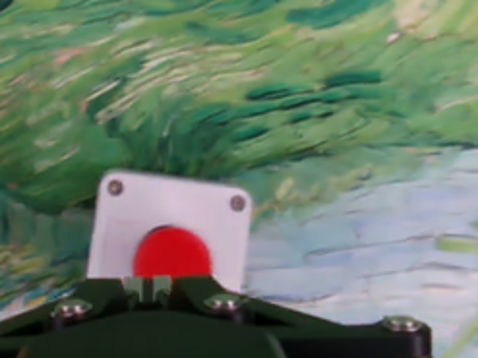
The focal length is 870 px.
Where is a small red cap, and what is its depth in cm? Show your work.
Location: (175, 256)
Edges: (138, 252), (208, 252)
Apparent span = 208 - 138 = 70 px
True span: about 3.0 cm
Distance = focal length * true span / apparent span = 870 * 3.0 / 70 = 37.3 cm
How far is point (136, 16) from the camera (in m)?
0.480
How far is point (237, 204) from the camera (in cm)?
41.3
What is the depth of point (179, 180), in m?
0.409
